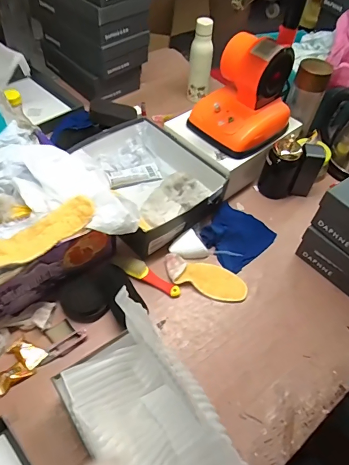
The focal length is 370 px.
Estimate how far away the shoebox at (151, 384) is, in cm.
55.4
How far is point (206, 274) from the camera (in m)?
0.755
